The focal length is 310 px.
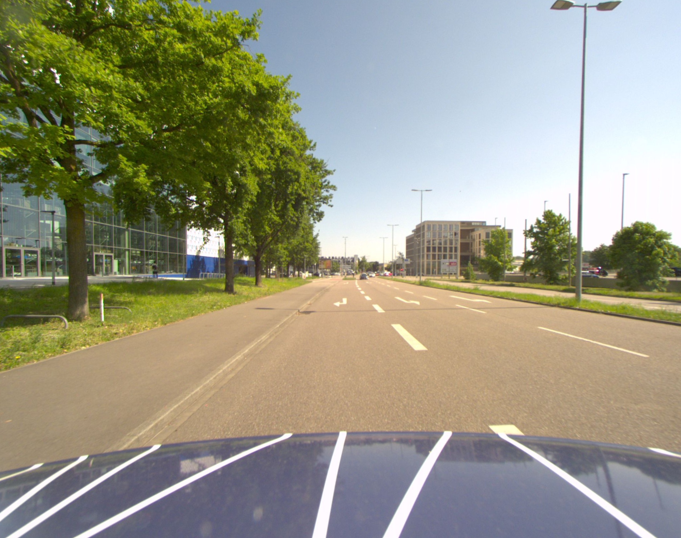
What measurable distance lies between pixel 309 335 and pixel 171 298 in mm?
9728

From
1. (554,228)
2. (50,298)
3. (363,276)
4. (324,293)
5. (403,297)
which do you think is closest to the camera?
(50,298)

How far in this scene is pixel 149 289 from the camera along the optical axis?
17.3 metres

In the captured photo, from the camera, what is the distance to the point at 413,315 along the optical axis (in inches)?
465

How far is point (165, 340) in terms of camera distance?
725 cm

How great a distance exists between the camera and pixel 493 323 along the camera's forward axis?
961 cm

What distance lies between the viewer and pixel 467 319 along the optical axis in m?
10.6

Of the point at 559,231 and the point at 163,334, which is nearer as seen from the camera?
the point at 163,334

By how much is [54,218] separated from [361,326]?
61.7ft

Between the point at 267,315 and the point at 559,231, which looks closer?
the point at 267,315

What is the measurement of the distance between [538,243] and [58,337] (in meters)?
48.1

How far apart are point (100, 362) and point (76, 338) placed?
2.14 m

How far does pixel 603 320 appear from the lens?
9.84 meters

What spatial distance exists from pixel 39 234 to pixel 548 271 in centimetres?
5759

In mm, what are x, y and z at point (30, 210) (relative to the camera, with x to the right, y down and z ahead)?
(-23322, -4410, 23695)

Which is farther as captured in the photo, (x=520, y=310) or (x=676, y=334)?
(x=520, y=310)

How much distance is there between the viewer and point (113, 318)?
9.27 metres

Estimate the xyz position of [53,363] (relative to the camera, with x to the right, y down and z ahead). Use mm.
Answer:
(-4901, 1613, 5301)

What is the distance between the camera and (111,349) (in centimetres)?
639

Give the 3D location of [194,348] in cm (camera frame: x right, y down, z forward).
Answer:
(-312, 171, 663)

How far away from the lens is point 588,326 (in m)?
8.81

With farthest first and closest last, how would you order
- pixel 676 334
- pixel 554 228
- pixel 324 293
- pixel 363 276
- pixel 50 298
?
pixel 363 276
pixel 554 228
pixel 324 293
pixel 50 298
pixel 676 334

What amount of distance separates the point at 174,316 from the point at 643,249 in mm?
38819
